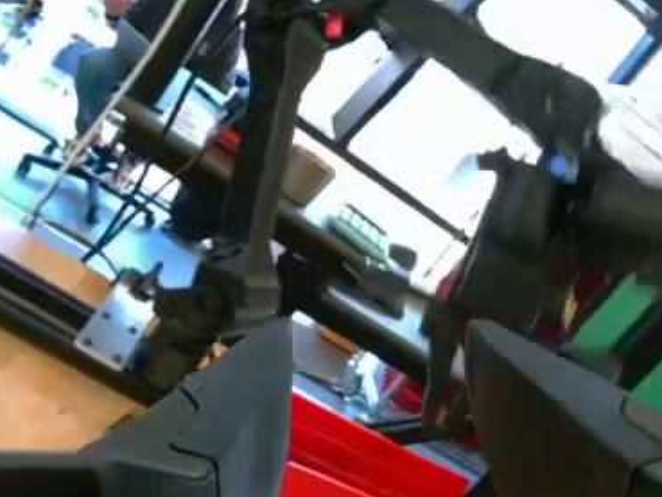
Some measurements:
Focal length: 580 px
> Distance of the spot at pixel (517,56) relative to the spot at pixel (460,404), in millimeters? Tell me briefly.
Approximately 247 millimeters.
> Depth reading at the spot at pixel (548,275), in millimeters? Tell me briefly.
Around 390 millimeters.
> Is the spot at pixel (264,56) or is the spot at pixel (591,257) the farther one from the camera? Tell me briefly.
The spot at pixel (264,56) is further.
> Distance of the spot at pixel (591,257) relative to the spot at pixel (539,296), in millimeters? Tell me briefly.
That's roughly 47 millimeters.
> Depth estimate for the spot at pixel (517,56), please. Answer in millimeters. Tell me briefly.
Roughly 416 millimeters from the viewpoint.
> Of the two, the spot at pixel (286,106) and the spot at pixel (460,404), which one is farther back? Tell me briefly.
The spot at pixel (286,106) is further away.
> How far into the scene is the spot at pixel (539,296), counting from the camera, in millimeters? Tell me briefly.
That's 387 millimeters.
